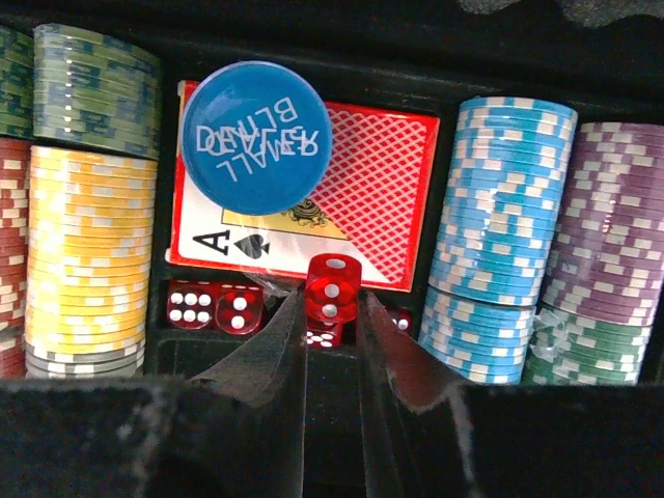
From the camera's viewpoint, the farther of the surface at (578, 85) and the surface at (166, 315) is the surface at (166, 315).
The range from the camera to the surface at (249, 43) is 14.0 centimeters.
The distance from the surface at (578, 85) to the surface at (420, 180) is 5.9 centimeters.
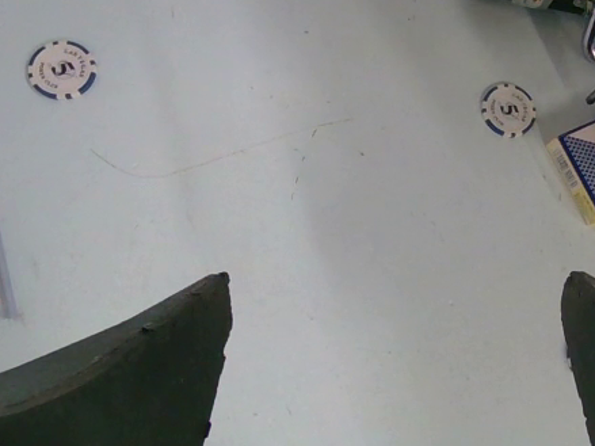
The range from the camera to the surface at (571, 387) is 35.8 centimeters.
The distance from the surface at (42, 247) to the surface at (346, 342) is 19.0 centimeters.
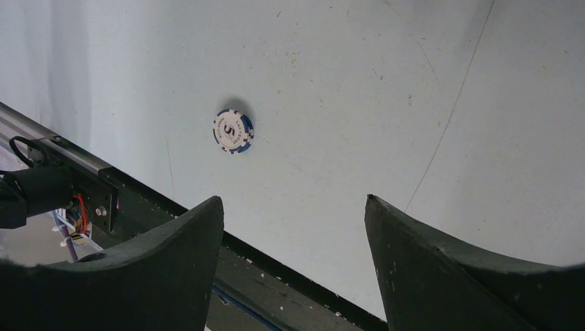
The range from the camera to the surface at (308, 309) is 29.1 centimeters.
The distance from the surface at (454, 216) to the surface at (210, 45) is 25.7 centimeters.
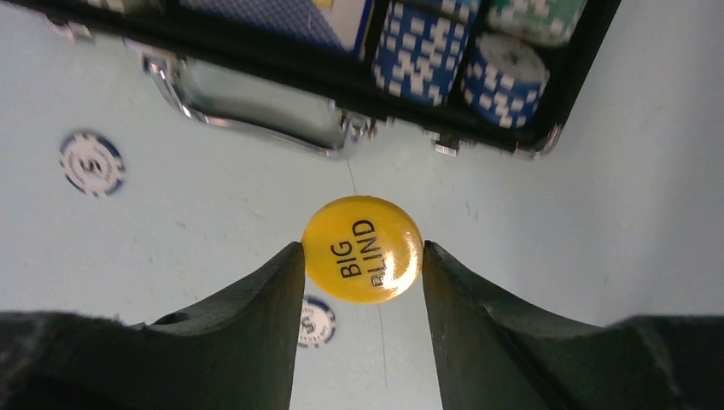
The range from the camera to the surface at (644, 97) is 20.2 centimeters.
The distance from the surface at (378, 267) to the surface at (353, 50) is 10.4 centimeters.
